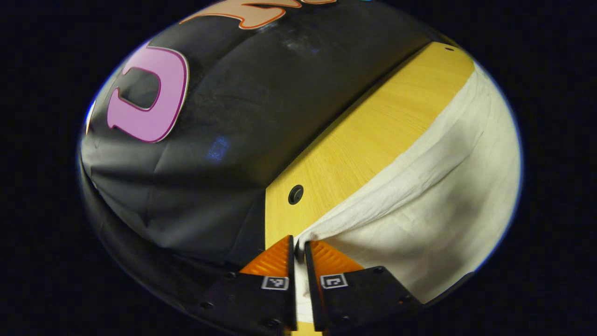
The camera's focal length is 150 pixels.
Which is nearer to the camera, would you say: the surface at column 401, row 87 or the surface at column 219, row 219?
[A] the surface at column 219, row 219
[B] the surface at column 401, row 87
-> B
Which is nearer to the camera, would you say: the surface at column 303, row 187 or the surface at column 421, row 129?
[A] the surface at column 421, row 129
[B] the surface at column 303, row 187
-> A
I need to know: is the surface at column 331, row 148 over 10 cm from the camera?
[A] Yes
[B] No
-> A
Along the viewing direction, how far away is the surface at column 346, row 124?
[A] 59 cm
[B] 33 cm
-> B
What's the distance from my viewpoint to the surface at column 339, row 131?
[A] 33 cm
[B] 16 cm
-> A
I'm wondering how far the surface at column 346, row 124 is from the surface at column 401, row 87.
[A] 39 cm
[B] 18 cm
-> B
